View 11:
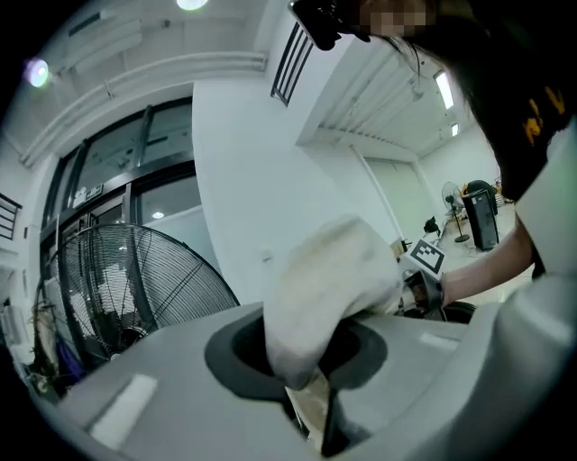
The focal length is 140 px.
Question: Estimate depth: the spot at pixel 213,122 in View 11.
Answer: About 3.9 ft.

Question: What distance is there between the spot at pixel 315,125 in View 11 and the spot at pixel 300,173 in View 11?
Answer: They're about 2.0 ft apart.

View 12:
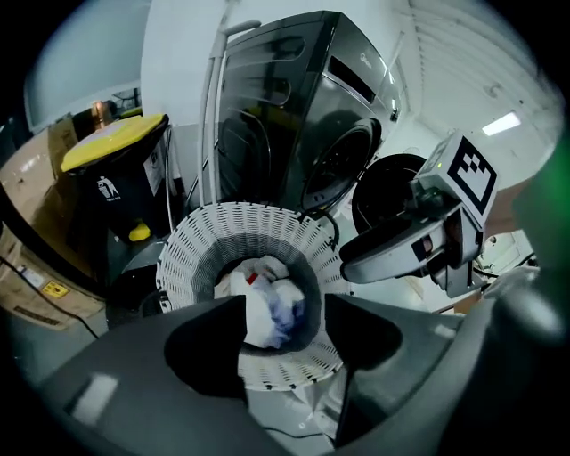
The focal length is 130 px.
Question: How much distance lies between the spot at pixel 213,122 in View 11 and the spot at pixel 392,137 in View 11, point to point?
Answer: Best guess: 11.6 ft.

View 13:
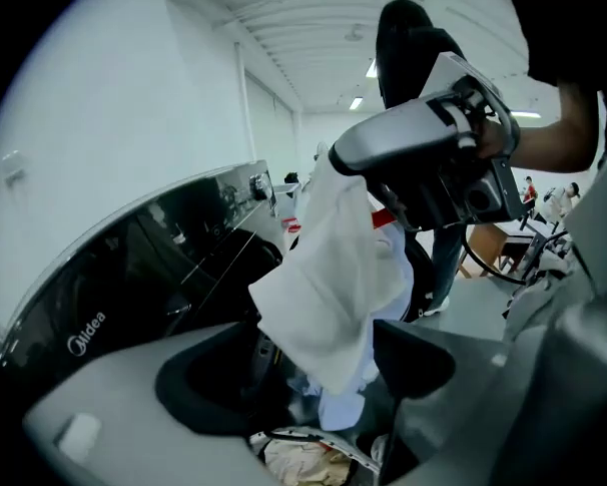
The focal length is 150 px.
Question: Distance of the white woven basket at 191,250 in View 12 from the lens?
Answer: It's about 1.0 ft away.

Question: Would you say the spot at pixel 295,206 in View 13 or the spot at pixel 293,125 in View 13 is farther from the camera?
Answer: The spot at pixel 293,125 in View 13 is the more distant one.

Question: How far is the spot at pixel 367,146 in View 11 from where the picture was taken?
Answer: Depth: 6.8 ft.

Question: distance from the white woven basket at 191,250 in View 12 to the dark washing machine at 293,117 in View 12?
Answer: ~1.2 ft

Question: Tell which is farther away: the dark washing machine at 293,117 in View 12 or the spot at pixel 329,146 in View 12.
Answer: The spot at pixel 329,146 in View 12 is the farther one.

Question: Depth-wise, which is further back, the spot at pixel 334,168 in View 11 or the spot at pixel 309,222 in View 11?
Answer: The spot at pixel 334,168 in View 11, it's more distant.

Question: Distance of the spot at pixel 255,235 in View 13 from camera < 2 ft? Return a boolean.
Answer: true

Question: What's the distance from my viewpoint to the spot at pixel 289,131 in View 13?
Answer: The spot at pixel 289,131 in View 13 sits about 12.0 ft away.

